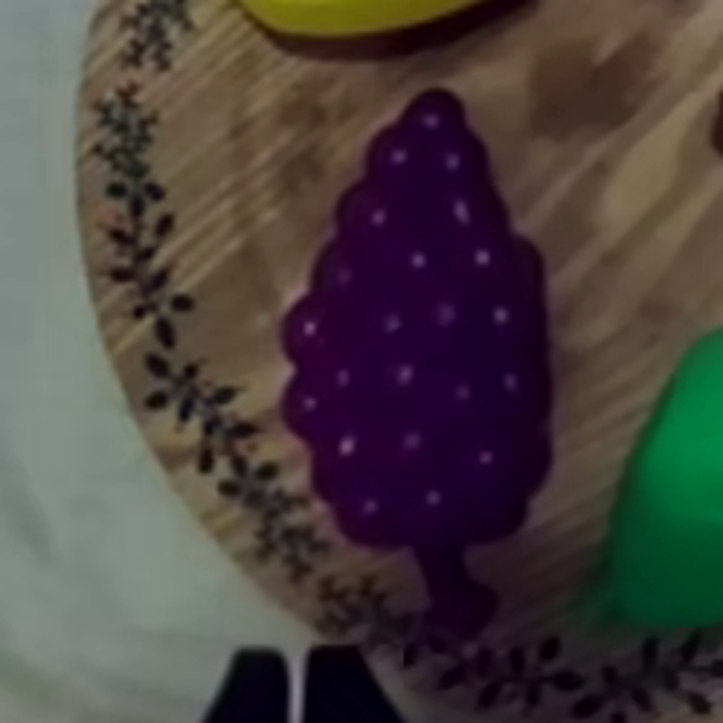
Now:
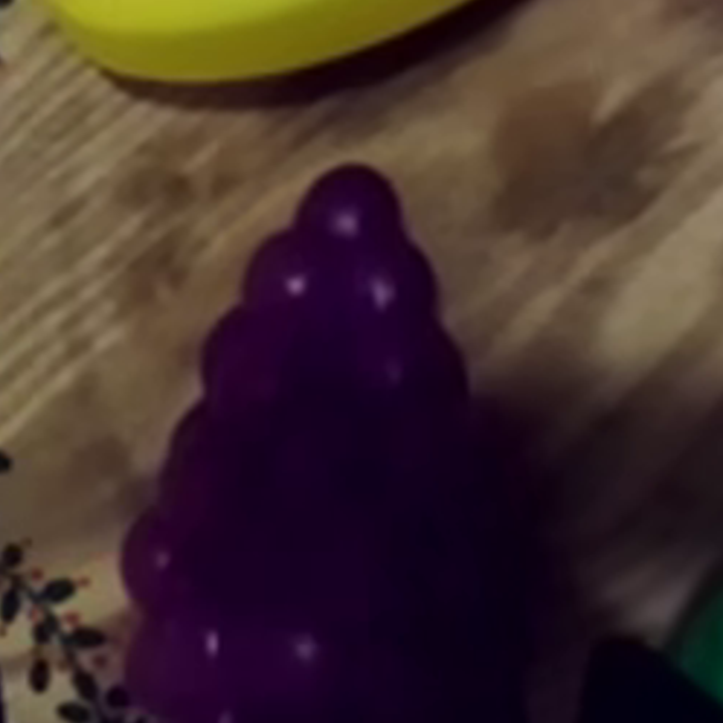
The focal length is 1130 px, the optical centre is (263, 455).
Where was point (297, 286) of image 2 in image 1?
[400, 157]
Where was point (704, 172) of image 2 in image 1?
[668, 93]
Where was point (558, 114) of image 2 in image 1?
[571, 60]
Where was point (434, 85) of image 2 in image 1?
[488, 43]
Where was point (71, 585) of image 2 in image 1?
[233, 390]
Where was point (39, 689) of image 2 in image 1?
[204, 471]
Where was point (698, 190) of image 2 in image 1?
[663, 106]
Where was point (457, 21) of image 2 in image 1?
[503, 1]
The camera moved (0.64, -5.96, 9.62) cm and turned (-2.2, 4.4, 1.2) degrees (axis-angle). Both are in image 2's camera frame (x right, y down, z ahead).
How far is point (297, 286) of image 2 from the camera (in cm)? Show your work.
Match in image 1: (400, 157)
Lens distortion: too large to triangulate
Estimated depth ≈ 18.0 cm
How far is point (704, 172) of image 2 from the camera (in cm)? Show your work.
Match in image 1: (668, 93)
Lens distortion: too large to triangulate
Estimated depth ≈ 18.8 cm
